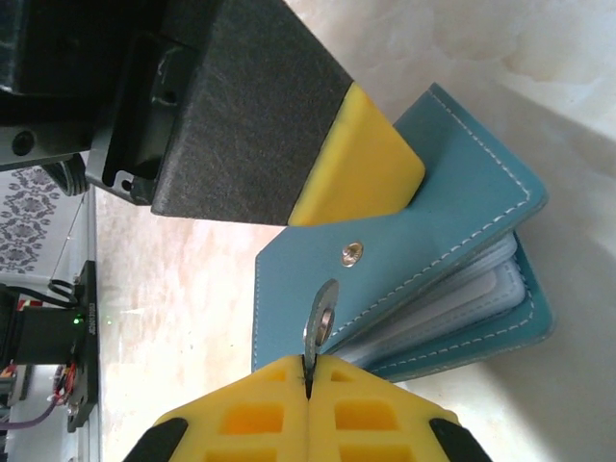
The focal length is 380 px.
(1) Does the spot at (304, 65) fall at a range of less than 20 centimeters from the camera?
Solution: Yep
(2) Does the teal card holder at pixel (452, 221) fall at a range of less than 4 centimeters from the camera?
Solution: Nope
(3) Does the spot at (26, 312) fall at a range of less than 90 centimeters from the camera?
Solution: Yep
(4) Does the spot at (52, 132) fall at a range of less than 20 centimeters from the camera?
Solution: Yep
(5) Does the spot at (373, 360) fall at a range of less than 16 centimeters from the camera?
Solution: Yep
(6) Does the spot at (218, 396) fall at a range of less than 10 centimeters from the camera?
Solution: Yep
